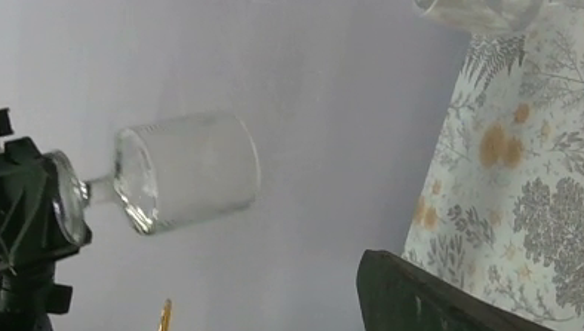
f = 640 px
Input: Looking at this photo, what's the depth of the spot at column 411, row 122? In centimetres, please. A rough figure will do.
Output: Roughly 87 cm.
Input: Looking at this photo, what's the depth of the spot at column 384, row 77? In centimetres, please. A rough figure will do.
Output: Roughly 84 cm.
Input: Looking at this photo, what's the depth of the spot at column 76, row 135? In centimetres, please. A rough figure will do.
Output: Roughly 80 cm.
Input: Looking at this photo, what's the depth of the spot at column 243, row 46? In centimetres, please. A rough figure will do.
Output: Roughly 80 cm.
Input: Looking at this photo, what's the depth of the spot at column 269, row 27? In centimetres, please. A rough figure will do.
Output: Roughly 79 cm.
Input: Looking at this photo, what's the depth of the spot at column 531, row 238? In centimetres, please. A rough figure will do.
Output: Roughly 63 cm.
